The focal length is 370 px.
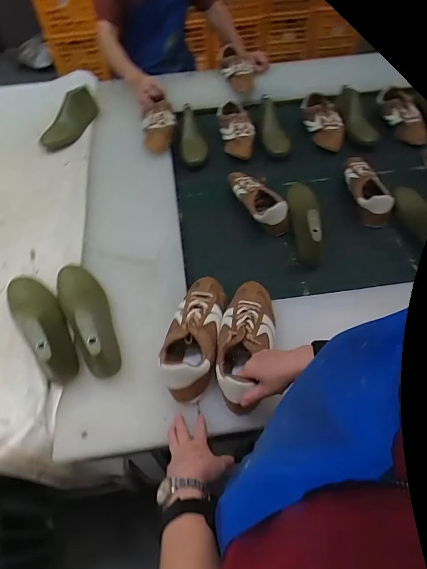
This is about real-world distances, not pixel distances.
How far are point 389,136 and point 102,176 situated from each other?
91.7 centimetres

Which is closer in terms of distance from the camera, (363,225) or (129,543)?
(363,225)

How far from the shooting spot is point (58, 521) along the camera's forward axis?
1006 millimetres

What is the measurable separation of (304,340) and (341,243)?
1.022 feet

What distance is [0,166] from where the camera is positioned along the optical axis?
106.0cm

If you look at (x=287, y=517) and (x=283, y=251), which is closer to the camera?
(x=287, y=517)

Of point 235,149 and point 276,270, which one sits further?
point 235,149

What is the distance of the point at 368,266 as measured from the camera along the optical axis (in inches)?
34.18

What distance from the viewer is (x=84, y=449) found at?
59.8 cm

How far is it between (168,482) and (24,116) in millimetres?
1527

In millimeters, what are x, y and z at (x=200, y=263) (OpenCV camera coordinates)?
(-31, -50, 884)

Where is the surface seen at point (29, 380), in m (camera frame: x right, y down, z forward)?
(-0.328, 0.170, 0.653)

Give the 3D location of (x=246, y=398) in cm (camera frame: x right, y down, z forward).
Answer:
(5.2, 17.6, 56.7)

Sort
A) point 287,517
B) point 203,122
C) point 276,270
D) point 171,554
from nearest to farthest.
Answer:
1. point 287,517
2. point 171,554
3. point 276,270
4. point 203,122

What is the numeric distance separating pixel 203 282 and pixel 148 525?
2.822ft

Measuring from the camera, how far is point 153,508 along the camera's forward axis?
3.796ft

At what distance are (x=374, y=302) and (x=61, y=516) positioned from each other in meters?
1.000

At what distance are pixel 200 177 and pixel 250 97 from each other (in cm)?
49.8

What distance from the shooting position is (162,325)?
0.777 metres

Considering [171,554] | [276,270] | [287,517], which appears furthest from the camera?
[276,270]

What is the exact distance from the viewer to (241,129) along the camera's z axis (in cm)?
119.1

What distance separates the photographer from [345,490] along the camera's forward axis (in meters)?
0.185

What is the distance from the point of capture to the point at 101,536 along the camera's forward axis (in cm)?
104.3
